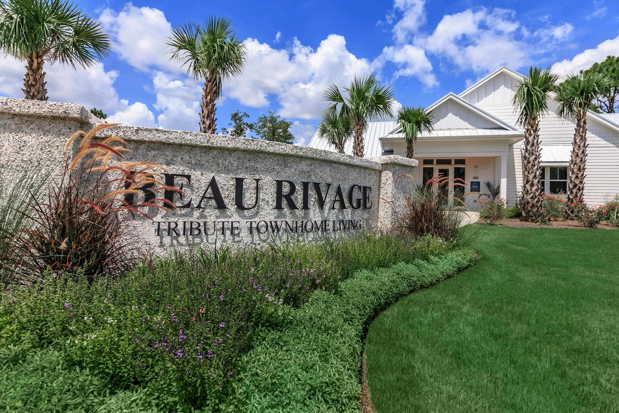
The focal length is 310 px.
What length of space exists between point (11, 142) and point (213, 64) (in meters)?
7.49

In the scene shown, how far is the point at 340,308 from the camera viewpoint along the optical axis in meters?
3.34

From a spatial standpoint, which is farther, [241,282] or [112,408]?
[241,282]

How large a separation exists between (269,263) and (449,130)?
16.7 m

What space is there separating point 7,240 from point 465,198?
19.7 metres

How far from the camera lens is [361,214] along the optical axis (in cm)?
688

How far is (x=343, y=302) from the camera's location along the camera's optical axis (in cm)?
353

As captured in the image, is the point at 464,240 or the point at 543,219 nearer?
the point at 464,240

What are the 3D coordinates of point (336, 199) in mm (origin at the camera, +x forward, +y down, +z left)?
(6203, -145, -533)

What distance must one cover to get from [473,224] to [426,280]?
549cm

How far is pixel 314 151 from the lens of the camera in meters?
5.63

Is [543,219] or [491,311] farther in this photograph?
[543,219]

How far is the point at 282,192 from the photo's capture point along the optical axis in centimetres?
533

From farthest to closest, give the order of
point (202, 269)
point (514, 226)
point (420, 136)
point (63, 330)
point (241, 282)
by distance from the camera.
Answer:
point (420, 136) → point (514, 226) → point (202, 269) → point (241, 282) → point (63, 330)

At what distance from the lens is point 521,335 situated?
12.3 ft

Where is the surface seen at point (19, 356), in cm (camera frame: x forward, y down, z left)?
(205, 98, 189)

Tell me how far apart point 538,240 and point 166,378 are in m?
11.3

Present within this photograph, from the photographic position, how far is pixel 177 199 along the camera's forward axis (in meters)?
4.52

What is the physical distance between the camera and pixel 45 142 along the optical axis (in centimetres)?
370

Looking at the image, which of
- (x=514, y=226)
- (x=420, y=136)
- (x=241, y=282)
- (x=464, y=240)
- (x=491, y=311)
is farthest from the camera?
(x=420, y=136)

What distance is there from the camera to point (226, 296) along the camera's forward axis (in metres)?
2.76

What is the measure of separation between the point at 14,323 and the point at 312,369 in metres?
2.19

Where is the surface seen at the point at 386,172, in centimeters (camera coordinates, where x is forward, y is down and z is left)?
(745, -81, -182)
